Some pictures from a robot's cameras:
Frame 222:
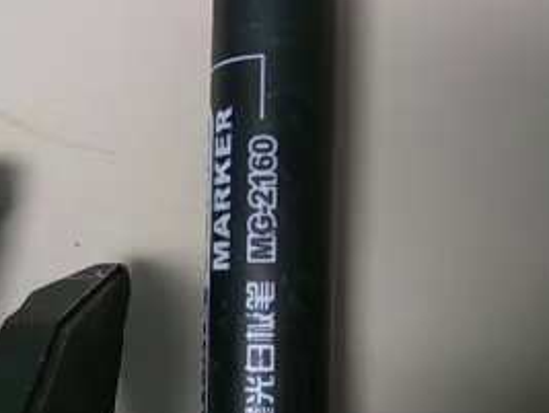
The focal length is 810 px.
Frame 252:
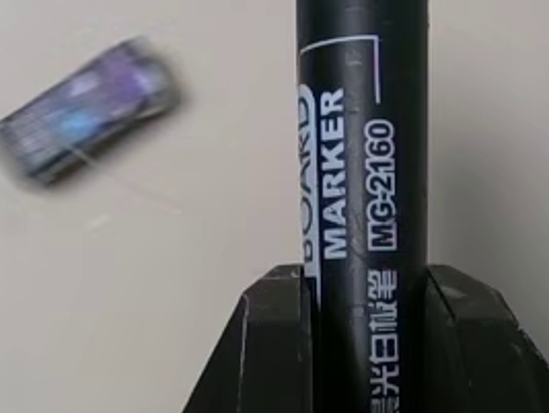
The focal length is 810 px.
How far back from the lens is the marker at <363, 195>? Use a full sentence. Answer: Seen from the camera, the marker at <363, 195> lies at a depth of 10.7 centimetres.
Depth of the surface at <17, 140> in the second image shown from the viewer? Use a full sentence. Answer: Along the camera's viewing axis, the surface at <17, 140> in the second image shown is 20.2 centimetres out.
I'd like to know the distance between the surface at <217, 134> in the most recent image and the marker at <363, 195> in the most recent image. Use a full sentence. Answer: As the crow flies, the surface at <217, 134> in the most recent image to the marker at <363, 195> in the most recent image is 11.2 centimetres.
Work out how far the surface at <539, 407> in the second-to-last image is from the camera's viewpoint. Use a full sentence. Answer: The surface at <539, 407> in the second-to-last image is at a depth of 11.9 centimetres.
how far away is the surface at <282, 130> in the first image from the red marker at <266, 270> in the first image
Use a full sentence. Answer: The actual distance between the red marker at <266, 270> in the first image and the surface at <282, 130> in the first image is close to 2.0 centimetres.
